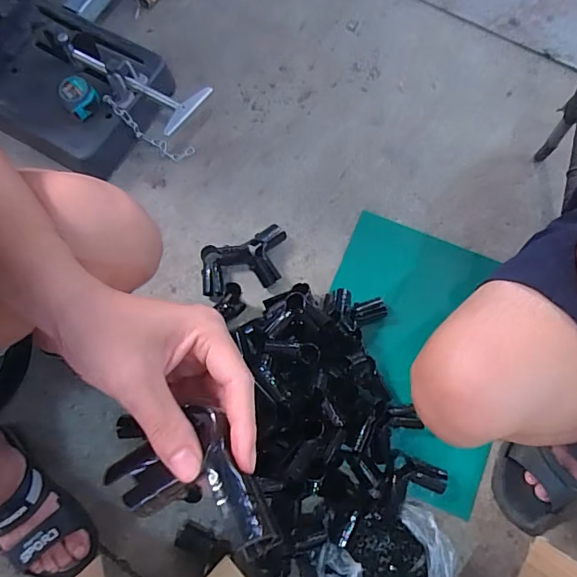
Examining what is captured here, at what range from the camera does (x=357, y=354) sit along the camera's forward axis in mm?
704

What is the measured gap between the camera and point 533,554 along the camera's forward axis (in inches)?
23.41

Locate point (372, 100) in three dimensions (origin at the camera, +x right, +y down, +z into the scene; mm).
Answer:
(158, -352, 882)

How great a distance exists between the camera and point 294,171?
0.852m

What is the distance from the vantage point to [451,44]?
3.032 ft

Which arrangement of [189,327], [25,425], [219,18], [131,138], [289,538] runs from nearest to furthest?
[189,327]
[289,538]
[25,425]
[131,138]
[219,18]

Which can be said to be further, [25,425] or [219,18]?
[219,18]

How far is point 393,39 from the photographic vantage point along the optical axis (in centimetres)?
90.3

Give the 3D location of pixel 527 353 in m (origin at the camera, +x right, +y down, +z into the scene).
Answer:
(0.199, 0.054, 0.393)

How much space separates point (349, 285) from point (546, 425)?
1.380 feet

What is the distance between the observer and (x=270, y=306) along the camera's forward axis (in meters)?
0.755

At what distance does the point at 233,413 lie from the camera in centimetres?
26.2

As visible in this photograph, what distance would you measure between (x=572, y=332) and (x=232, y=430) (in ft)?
1.008

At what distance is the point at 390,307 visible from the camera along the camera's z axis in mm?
779

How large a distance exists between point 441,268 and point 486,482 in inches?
13.23

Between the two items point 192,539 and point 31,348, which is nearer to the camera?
point 192,539

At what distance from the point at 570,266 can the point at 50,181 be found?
452 mm

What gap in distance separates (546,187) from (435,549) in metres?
0.617

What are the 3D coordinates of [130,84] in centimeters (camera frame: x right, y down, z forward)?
(-26.6, -34.2, 79.3)

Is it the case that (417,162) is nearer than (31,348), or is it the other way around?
(31,348)

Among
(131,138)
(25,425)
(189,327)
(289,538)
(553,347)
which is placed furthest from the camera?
(131,138)

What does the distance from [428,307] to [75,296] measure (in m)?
0.614

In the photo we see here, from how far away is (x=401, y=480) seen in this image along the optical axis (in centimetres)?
69.8
